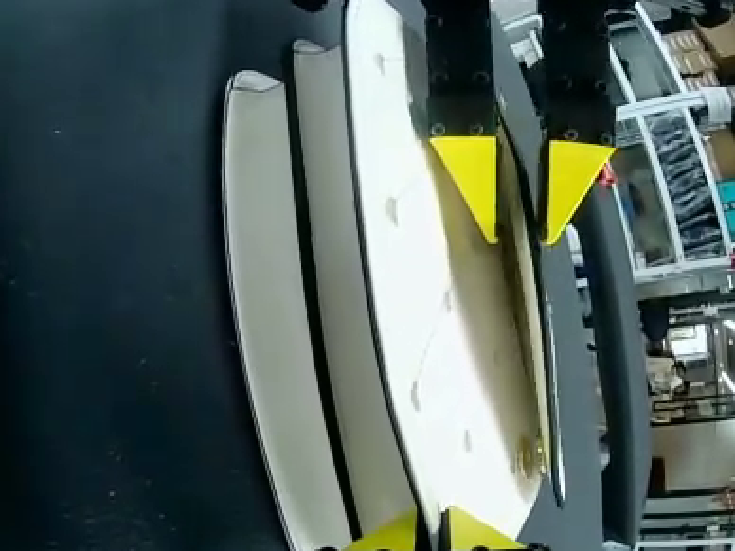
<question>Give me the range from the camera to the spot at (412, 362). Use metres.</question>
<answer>Close to 0.097 metres.</answer>
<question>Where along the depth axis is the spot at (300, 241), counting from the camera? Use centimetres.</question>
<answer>14.8 centimetres or so.</answer>
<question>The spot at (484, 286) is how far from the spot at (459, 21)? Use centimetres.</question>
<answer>They're about 9.7 centimetres apart.</answer>
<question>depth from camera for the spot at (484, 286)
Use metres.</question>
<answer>The spot at (484, 286) sits about 0.143 metres away.</answer>
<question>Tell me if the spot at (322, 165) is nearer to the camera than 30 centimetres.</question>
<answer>Yes</answer>
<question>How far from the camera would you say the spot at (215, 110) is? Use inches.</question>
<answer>5.3 inches or so.</answer>
